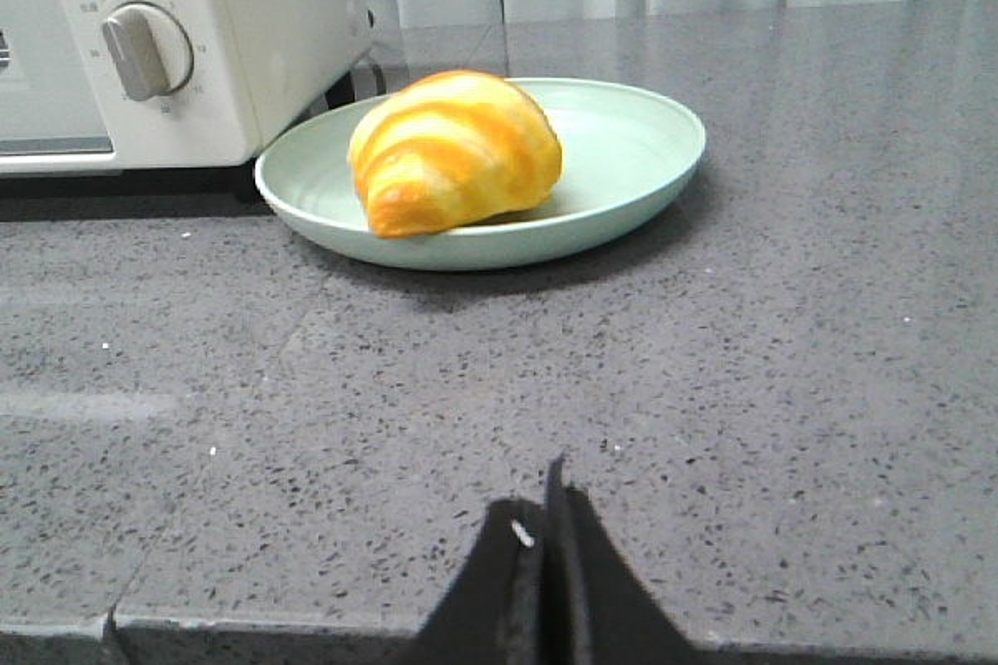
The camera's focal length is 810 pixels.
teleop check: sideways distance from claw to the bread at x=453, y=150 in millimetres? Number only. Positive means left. 29
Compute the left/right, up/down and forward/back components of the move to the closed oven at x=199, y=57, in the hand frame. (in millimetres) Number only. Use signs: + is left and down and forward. 138, -59, 256
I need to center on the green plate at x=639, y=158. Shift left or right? right
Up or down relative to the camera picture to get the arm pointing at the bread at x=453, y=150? up
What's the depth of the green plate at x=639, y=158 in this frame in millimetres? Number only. 385
